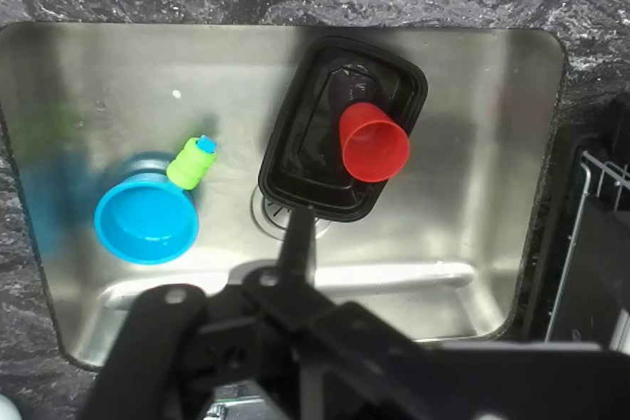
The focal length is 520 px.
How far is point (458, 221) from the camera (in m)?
0.754
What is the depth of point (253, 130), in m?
0.651
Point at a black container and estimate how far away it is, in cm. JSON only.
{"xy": [350, 74], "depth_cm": 63.0}
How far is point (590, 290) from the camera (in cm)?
50.9
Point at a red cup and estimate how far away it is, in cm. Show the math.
Pixel: (372, 143)
Endpoints: (368, 103), (380, 181)
Apparent size = √((380 − 368)² + (181 − 103)²) = 79 px
Physical size ≈ 9.2 cm
Distance = focal length × physical size / apparent size = 520 × 9.2 / 79 = 60.6 cm
